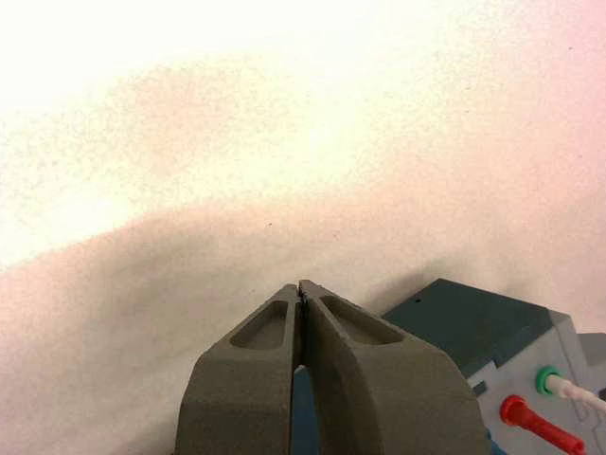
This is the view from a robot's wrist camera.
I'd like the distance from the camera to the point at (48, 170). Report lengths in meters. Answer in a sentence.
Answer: In this image, the depth of the point at (48, 170) is roughly 0.192 m.
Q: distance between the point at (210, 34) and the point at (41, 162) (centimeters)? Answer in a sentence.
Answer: The point at (210, 34) and the point at (41, 162) sit about 11.0 cm from each other.
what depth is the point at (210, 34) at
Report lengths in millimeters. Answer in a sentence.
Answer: The camera is separated from the point at (210, 34) by 217 mm.
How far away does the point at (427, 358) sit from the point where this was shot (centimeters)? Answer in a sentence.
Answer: From where the picture was taken, the point at (427, 358) is about 8.2 cm away.
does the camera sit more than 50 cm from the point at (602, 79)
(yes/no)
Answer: No.
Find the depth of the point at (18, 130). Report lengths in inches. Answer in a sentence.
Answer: The camera is separated from the point at (18, 130) by 7.3 in.
